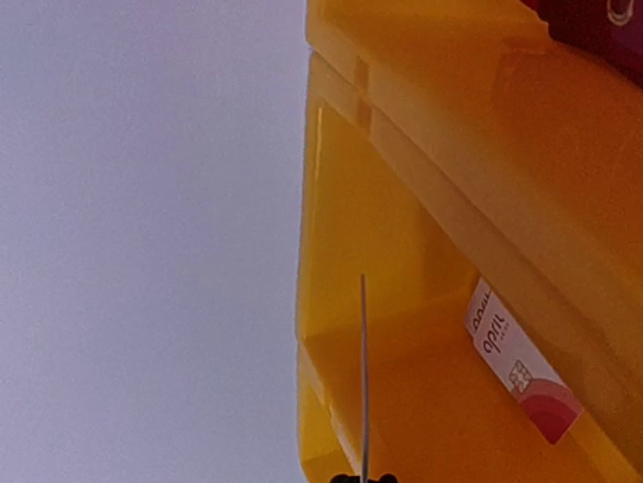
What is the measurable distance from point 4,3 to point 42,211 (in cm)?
15.0

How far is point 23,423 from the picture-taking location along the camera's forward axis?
374mm

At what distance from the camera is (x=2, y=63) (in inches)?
10.01

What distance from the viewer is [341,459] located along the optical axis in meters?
0.249

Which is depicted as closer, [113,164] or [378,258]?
[378,258]

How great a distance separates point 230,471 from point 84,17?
0.477 metres

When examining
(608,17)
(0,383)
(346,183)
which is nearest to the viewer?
(608,17)

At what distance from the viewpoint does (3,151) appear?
279 mm

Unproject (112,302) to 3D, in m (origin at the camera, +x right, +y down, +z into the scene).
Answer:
(-0.171, 0.048, 0.361)

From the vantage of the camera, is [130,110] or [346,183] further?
[130,110]

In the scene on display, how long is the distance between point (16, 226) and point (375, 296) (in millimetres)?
281

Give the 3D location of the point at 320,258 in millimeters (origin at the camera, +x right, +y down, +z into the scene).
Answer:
(0, 6, 156)

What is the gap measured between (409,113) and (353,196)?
0.057 metres

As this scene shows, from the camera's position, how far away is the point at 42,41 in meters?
0.260

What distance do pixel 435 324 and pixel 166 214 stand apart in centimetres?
23.5

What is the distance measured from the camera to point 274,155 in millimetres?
360

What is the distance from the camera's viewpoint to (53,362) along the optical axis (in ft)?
1.187

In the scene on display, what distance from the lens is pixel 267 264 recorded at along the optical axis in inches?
15.77

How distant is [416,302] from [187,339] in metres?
0.277

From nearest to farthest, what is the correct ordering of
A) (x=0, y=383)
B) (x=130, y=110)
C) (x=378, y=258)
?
1. (x=378, y=258)
2. (x=130, y=110)
3. (x=0, y=383)

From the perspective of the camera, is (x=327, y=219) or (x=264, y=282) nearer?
(x=327, y=219)

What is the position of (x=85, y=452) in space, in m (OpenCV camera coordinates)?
(-0.246, 0.214, 0.417)

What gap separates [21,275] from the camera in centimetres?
32.1
